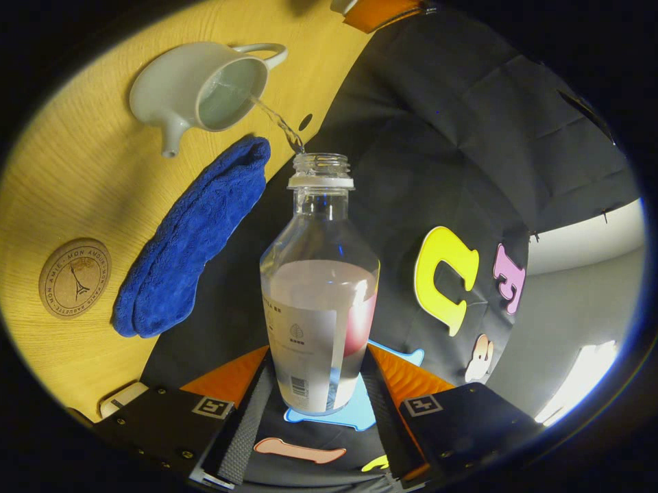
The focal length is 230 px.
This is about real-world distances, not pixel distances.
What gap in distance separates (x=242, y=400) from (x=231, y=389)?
1.1 centimetres

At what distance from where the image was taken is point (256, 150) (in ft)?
1.128

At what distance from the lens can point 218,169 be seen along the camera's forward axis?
0.299m

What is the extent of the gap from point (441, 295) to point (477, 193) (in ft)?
1.434

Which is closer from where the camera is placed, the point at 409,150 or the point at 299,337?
the point at 299,337

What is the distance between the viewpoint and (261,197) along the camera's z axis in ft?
1.713

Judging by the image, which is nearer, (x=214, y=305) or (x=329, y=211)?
(x=329, y=211)

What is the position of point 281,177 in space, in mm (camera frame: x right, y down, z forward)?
(-126, -214, 556)

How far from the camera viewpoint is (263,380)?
9.4 cm

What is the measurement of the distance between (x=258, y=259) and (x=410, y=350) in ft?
1.693

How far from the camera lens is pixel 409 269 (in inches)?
24.52

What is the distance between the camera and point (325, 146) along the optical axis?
23.19 inches

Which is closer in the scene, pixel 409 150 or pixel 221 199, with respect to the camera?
pixel 221 199

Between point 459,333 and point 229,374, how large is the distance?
2.693ft

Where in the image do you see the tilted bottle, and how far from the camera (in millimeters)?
[320,301], 81 millimeters

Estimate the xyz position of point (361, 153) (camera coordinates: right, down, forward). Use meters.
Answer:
(0.100, -0.314, 0.597)

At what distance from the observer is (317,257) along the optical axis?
0.280 ft

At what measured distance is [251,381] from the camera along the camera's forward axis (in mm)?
85
